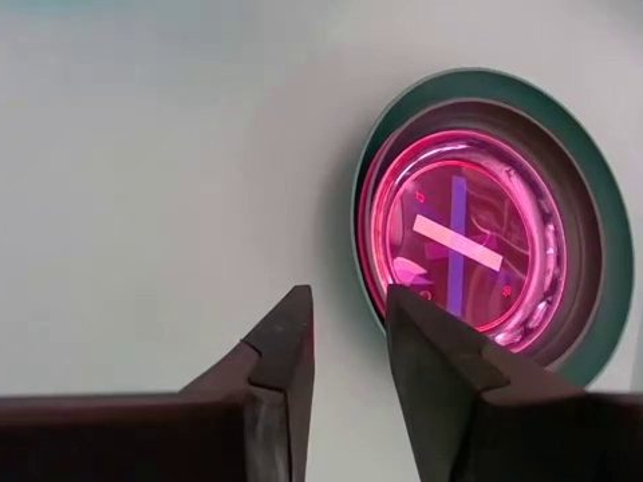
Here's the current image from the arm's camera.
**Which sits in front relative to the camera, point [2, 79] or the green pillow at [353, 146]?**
can't see any green pillow

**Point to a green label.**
not in frame

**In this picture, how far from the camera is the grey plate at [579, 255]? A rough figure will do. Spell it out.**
thirty-four centimetres

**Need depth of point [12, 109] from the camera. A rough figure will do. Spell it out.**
twenty-five centimetres

